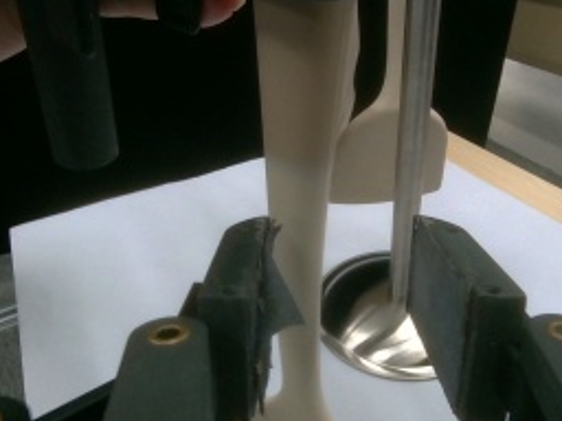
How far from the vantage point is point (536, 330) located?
0.071m

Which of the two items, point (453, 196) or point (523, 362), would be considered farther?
point (453, 196)

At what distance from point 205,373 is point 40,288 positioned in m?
0.426

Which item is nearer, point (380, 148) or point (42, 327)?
point (380, 148)

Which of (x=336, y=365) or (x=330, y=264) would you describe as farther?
(x=330, y=264)

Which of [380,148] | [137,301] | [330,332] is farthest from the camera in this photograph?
[137,301]

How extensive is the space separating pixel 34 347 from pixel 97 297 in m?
0.063

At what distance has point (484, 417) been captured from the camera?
0.080 m

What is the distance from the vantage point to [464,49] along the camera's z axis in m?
1.269

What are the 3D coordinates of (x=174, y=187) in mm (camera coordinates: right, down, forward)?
(-122, -26, 557)

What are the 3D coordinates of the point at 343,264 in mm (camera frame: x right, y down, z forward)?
(56, 48, 419)

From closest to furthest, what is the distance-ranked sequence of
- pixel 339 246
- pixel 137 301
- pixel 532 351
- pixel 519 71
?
pixel 532 351 → pixel 137 301 → pixel 339 246 → pixel 519 71

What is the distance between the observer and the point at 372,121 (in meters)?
0.326

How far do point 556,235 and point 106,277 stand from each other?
43.0cm

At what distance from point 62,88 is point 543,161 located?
6.367 feet

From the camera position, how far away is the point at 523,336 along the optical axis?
0.239 feet

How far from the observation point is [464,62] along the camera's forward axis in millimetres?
1291

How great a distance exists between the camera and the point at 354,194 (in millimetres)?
371

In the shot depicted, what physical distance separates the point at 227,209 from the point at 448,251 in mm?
438

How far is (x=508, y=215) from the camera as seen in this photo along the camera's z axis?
0.485 metres

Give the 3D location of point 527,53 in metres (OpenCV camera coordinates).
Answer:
(0.911, -0.579, 1.734)

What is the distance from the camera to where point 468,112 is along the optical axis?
1.385 m

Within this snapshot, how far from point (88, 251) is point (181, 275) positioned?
0.104m
